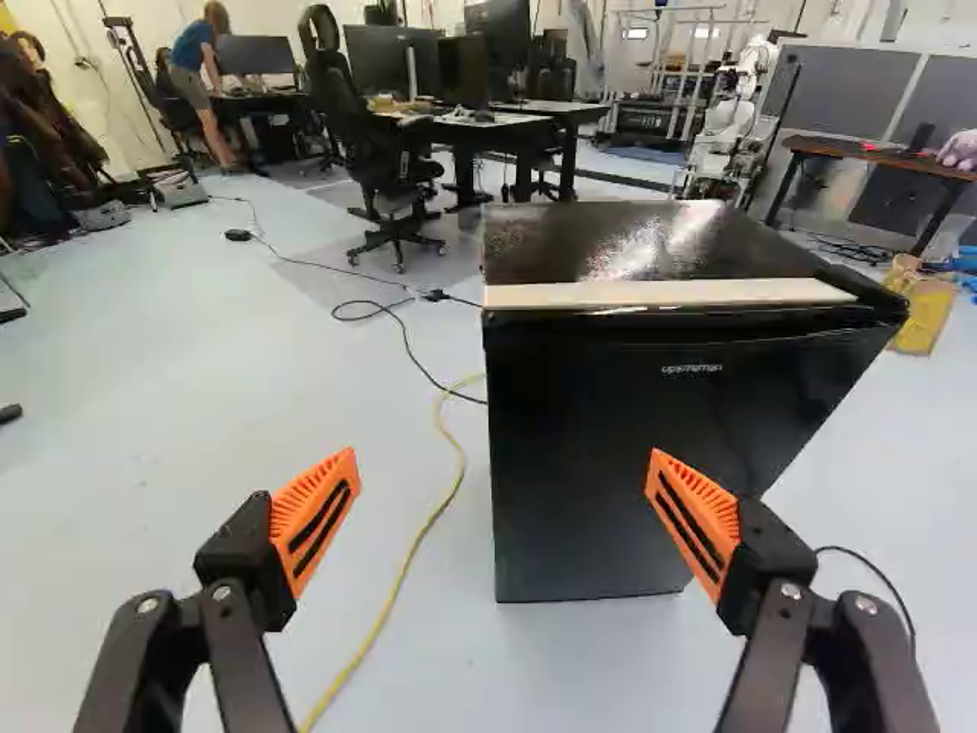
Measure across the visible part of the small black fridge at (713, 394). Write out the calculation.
True size ≈ 44.9 cm
Endpoints: (489, 405), (850, 388)
Size in the image = sqrt((850 - 489)^2 + (405 - 388)^2) = 361 px
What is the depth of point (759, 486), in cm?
58.4
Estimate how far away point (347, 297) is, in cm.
206.4
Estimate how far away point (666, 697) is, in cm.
73.9
